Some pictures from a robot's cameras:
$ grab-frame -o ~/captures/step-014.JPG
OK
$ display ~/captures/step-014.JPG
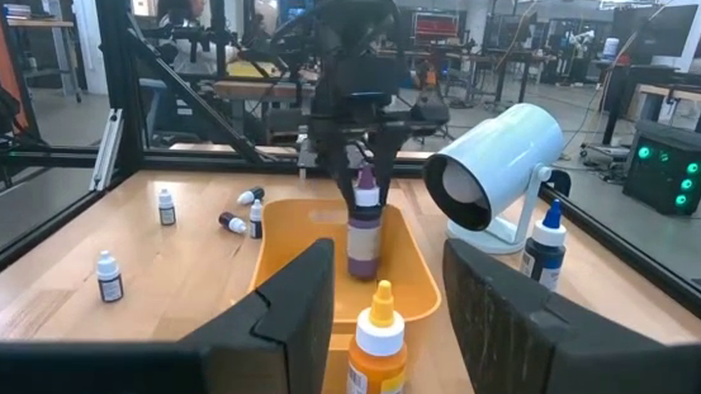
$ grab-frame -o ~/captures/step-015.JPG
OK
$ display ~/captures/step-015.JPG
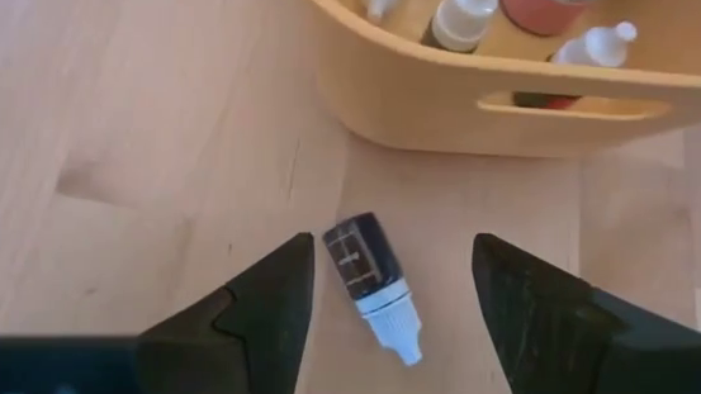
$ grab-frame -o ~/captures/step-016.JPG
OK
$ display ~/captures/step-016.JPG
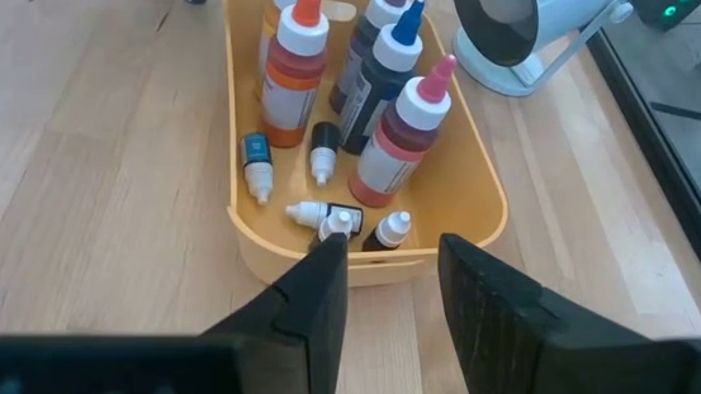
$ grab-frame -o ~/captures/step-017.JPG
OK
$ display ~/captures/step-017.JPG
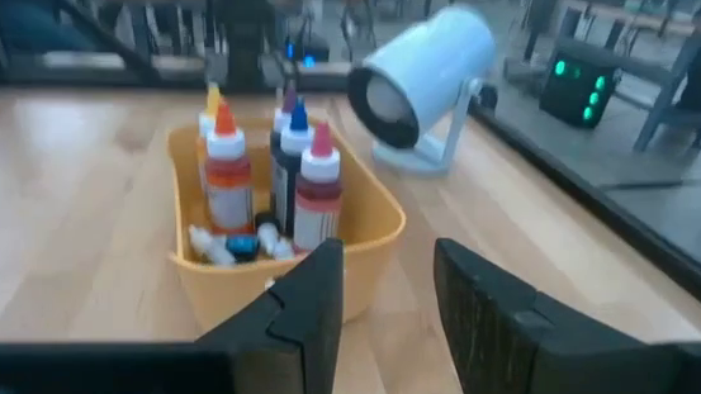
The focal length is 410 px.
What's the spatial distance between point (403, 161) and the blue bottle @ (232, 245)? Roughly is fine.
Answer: about 10 inches
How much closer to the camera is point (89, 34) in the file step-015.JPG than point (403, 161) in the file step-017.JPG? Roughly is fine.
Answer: 14 inches
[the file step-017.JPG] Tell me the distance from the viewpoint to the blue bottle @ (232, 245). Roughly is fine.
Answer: about 13 inches
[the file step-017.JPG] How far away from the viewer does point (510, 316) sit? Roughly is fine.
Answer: about 3 inches
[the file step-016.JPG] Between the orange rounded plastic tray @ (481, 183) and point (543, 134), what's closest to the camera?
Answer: the orange rounded plastic tray @ (481, 183)
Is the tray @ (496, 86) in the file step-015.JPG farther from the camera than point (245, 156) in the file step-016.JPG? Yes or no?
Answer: no
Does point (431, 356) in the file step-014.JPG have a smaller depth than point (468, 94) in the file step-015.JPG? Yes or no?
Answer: no
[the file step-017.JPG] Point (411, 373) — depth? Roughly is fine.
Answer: about 10 inches
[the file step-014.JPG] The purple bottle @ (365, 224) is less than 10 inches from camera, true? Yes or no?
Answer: no
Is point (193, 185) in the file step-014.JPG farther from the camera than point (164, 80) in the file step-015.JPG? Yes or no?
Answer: yes
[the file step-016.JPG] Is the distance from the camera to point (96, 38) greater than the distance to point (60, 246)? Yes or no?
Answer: yes
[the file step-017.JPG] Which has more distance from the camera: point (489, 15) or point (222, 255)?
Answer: point (489, 15)
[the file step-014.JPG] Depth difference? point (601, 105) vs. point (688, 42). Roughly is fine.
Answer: about 28 inches
